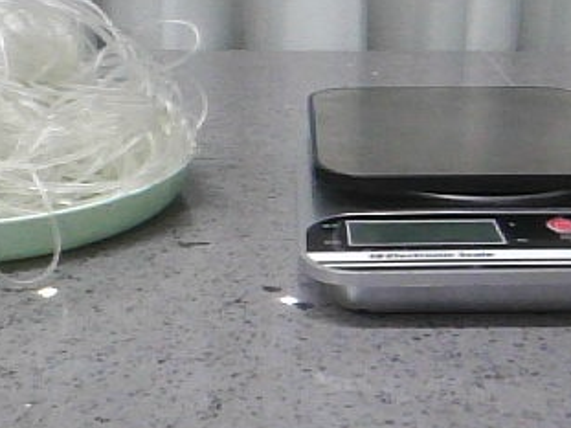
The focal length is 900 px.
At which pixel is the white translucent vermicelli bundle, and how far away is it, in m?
(6, 107), 0.353 m
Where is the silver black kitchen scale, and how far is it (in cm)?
(445, 199), 34.7 cm
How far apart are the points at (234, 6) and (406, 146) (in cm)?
20.2
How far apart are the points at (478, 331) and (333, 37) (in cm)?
51.5
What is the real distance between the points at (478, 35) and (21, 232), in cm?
53.1
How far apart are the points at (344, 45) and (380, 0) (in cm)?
8.4
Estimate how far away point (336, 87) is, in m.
0.78
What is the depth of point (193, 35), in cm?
76.4
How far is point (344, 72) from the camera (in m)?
0.77
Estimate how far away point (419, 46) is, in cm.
83.4
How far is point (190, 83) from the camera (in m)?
0.78
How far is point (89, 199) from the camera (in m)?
0.35
